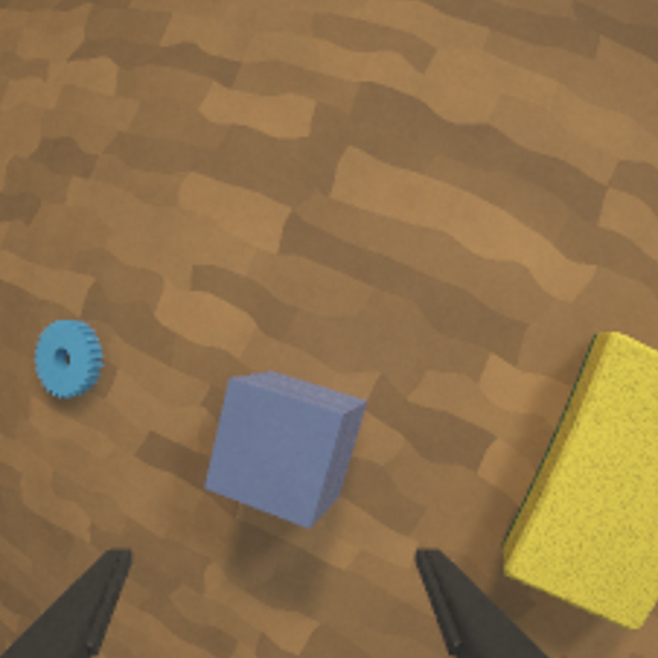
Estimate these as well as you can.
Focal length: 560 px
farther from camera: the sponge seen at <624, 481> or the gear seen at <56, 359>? The gear
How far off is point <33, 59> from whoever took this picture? Approx. 0.32 meters
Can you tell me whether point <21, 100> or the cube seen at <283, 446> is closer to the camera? The cube seen at <283, 446>
